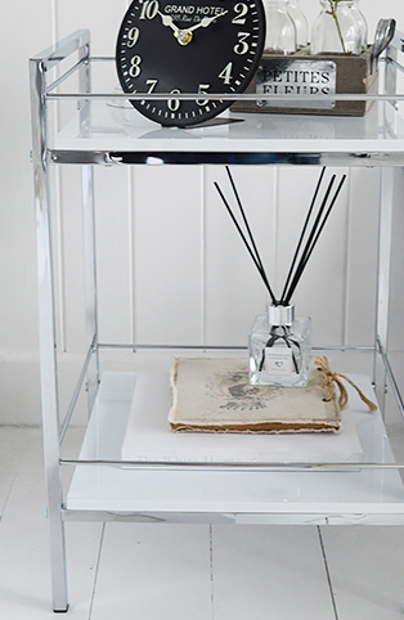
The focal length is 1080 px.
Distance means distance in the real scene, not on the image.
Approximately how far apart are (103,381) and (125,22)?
580 millimetres

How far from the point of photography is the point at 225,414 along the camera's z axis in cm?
141

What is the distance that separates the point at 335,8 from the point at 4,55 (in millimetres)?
592

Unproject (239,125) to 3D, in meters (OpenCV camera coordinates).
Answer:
(0.04, -0.22, 1.25)

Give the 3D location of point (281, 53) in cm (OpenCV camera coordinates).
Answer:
(10, -32, 131)

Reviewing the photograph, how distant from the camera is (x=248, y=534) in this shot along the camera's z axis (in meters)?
1.55

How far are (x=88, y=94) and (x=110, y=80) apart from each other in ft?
1.59

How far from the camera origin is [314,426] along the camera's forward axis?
4.59ft

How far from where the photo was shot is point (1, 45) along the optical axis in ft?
5.40

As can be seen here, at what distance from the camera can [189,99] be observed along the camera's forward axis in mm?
1210

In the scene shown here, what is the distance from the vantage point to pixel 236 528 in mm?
1570

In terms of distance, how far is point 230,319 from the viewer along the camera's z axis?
1780 millimetres

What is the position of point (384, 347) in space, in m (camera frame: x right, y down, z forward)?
(0.27, 0.05, 1.60)

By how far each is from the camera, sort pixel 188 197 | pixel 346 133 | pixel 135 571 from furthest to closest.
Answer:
pixel 188 197, pixel 135 571, pixel 346 133

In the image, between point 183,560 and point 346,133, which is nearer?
point 346,133

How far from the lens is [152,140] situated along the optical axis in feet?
3.89

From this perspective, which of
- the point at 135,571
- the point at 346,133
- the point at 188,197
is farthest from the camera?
the point at 188,197

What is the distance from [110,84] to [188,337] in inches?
17.2

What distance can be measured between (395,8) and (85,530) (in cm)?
90

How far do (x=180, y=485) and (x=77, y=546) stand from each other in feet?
0.80

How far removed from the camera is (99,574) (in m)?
1.45

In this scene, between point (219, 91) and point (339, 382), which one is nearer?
point (219, 91)
